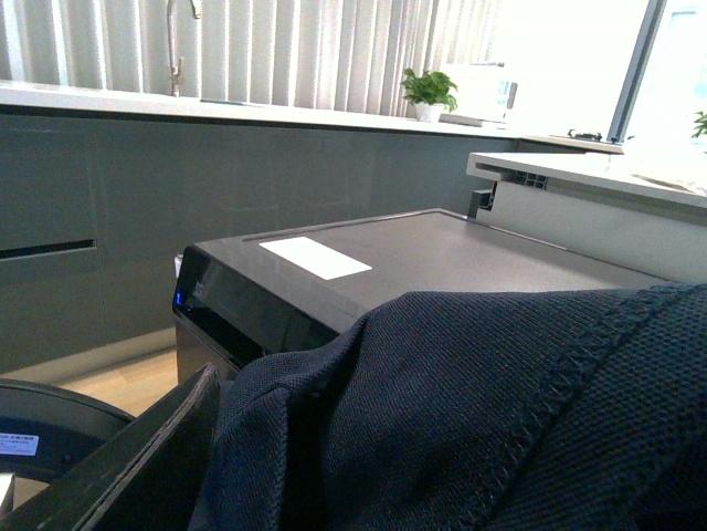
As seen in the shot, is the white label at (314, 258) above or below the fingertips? above
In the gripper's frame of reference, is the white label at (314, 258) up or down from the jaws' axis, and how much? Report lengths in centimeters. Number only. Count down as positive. 18
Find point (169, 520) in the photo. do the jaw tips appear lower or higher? higher
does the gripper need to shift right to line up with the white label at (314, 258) no
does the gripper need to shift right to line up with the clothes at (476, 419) yes
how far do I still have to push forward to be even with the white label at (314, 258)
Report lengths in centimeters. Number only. 38
